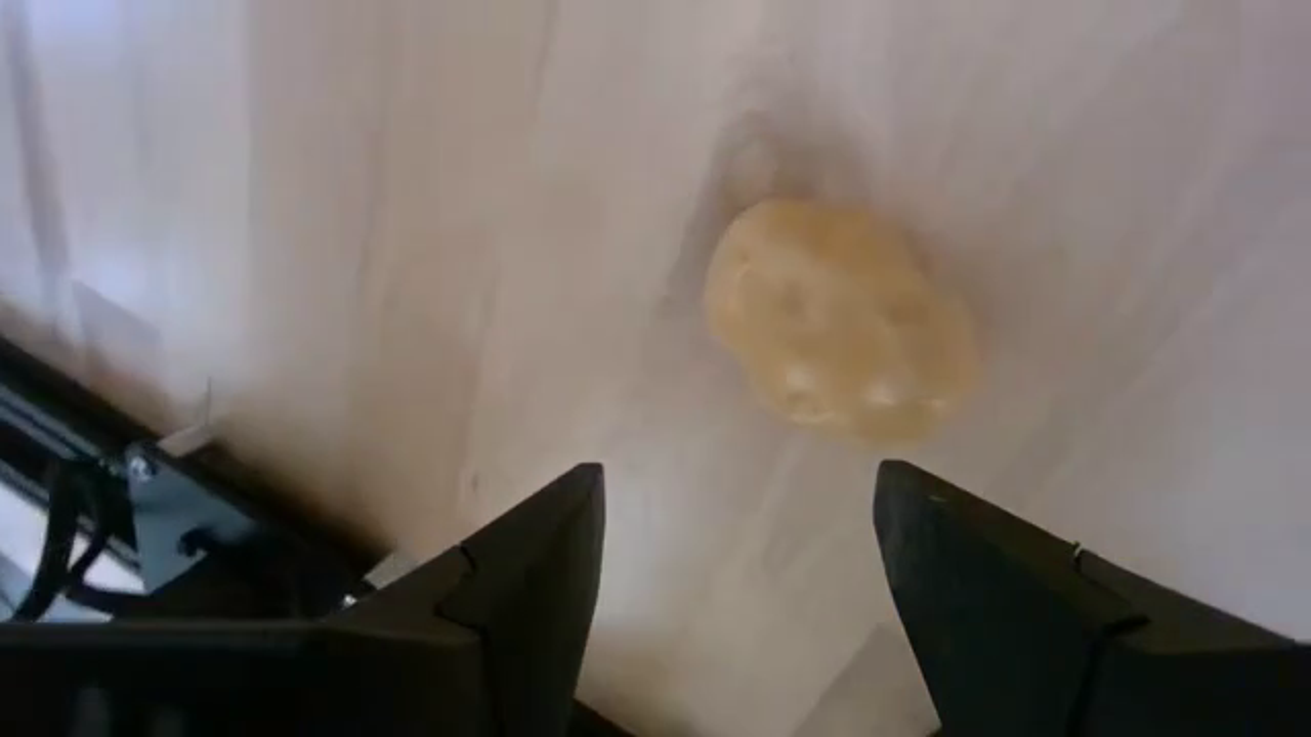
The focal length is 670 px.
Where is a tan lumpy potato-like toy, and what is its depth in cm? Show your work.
Location: (849, 338)
Edges: (743, 213), (929, 431)
Size in pixels = sqrt((929 - 743)**2 + (431 - 213)**2) = 287 px
Actual size ~ 5.8 cm
Depth = focal length * actual size / size in pixels = 670 * 5.8 / 287 = 13.5 cm
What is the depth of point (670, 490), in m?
0.19
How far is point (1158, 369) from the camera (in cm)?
13.4
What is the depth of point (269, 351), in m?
0.23
